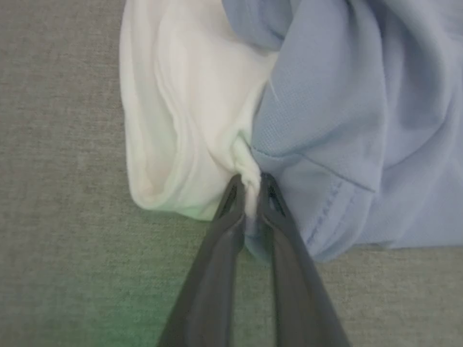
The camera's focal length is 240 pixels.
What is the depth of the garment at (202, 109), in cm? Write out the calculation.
True size ~ 5.7 cm
Endpoints: (124, 109), (254, 109)
Size in the image = 254 - 124 = 130 px
Depth = focal length * true size / size in the image = 240 * 5.7 / 130 = 10.5 cm
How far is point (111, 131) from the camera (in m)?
0.101
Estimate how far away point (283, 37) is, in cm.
10.5
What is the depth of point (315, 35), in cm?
8.6
